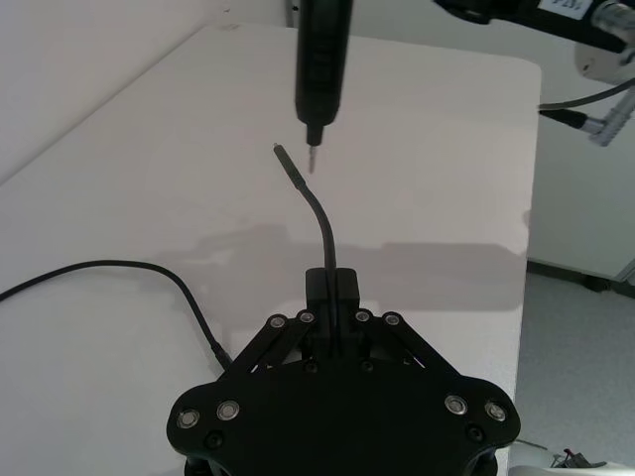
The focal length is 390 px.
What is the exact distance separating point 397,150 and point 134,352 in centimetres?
32.8

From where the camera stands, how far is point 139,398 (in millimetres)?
257

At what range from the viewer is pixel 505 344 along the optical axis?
280 mm

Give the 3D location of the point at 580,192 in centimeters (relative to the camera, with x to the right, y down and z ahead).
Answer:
(65.7, -11.6, 96.0)

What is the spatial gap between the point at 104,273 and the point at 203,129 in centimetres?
23.8

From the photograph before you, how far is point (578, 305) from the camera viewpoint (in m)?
1.118

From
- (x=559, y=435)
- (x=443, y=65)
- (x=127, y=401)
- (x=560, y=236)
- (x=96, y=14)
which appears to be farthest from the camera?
(x=560, y=236)

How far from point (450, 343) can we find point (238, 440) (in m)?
0.222

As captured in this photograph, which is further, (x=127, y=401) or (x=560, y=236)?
(x=560, y=236)

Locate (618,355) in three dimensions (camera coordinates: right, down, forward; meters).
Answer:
(0.792, 0.304, 1.012)

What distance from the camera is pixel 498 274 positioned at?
322mm

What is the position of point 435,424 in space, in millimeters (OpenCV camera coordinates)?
(29, 46, 95)

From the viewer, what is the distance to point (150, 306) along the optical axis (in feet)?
1.002

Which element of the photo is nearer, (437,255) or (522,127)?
(437,255)

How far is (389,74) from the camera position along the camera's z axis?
22.83 inches

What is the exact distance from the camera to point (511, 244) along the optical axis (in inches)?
13.56

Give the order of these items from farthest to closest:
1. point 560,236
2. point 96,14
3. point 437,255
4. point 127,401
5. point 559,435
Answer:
1. point 560,236
2. point 559,435
3. point 96,14
4. point 437,255
5. point 127,401

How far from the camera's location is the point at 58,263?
32.5cm

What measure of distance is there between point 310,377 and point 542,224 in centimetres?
114.1

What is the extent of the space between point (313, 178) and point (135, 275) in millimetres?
193

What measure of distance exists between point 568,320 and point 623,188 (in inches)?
15.13

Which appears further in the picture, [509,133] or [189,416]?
[509,133]

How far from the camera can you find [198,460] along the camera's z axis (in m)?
0.094
